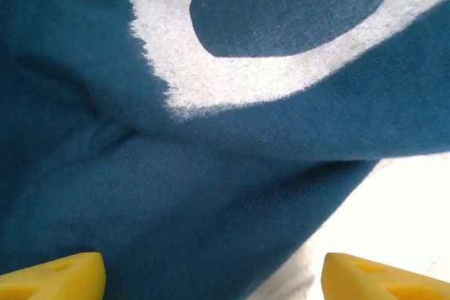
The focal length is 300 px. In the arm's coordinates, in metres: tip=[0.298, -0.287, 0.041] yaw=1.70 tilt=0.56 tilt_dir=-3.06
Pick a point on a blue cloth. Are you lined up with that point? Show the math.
Blue cloth: at (195, 197)
Spot straight below the gripper: (212, 263)
Gap right in the image ~ -0.005 m
Gap up in the image ~ 0.023 m
Image right, in the arm's axes = (cos(yaw), sin(yaw)) = (cos(1.70), sin(1.70)) = (-0.129, 0.992)
Image up, in the arm's axes = (-sin(yaw), cos(yaw)) = (-0.992, -0.129)
Move = gap right * image right + gap up * image up = -0.005 * (-0.129, 0.992) + 0.023 * (-0.992, -0.129) = (-0.022, -0.008) m
New position = tip + move = (0.298, -0.287) + (-0.022, -0.008) = (0.276, -0.295) m
Length of the move = sqrt((-0.022)**2 + (-0.008)**2) = 0.023 m
Lined up (within 0.02 m)? 0.023 >= 0.02, so no
